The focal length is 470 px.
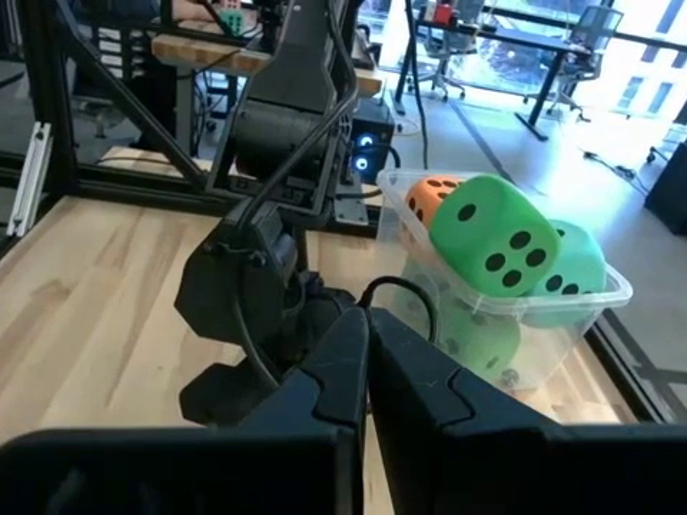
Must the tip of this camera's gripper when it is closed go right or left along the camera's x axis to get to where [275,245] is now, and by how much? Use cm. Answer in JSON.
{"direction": "left", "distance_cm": 4.6}

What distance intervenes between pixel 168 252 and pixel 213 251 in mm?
379

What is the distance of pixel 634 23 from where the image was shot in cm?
444.7

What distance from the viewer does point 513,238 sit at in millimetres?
364

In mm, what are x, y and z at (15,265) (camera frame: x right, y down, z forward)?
(-378, 9, 521)

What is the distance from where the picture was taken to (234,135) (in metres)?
0.301

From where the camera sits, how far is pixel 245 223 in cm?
24.8

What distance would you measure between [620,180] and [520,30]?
5.663 ft

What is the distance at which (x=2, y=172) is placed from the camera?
0.649 meters

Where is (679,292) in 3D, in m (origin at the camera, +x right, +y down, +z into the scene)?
(1.762, 0.184, 2.469)

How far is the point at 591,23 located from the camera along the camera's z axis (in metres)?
4.454

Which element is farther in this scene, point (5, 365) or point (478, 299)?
point (5, 365)

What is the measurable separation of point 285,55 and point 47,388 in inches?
13.75

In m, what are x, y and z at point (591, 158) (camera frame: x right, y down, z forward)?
(2.157, -0.865, 4.072)

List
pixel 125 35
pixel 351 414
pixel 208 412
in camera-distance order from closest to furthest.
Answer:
1. pixel 351 414
2. pixel 208 412
3. pixel 125 35

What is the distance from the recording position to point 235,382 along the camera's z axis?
316 mm

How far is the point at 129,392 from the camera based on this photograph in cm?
41.7

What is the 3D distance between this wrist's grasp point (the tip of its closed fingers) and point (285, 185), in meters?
0.205

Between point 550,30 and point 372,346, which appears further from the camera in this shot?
point 550,30

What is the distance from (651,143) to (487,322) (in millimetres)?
4820

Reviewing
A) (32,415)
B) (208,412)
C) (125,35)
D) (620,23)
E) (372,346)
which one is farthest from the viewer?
(620,23)

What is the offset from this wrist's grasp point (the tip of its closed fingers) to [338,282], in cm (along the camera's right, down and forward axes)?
(-1.4, 1.5, 50.0)

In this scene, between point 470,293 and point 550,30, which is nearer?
point 470,293

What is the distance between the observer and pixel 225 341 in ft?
0.873

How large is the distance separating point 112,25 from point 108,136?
1249mm

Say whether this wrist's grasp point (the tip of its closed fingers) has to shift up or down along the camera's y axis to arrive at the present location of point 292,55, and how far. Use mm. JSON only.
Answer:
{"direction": "up", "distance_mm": 157}

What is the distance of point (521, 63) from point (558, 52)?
332mm
